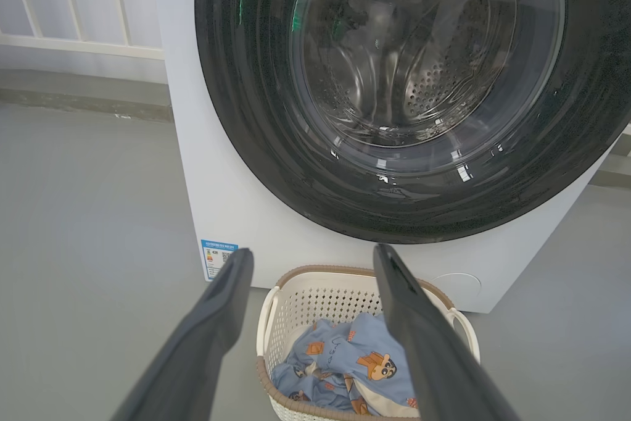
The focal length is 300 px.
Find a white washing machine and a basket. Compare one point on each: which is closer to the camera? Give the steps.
White washing machine: at (403, 113), depth: about 41.8 cm
Basket: at (329, 292), depth: about 51.4 cm
Comparison: 41.8 < 51.4
Closer to the camera: white washing machine
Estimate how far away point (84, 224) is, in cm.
67.8
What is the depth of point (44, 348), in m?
0.46
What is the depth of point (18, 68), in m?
1.21
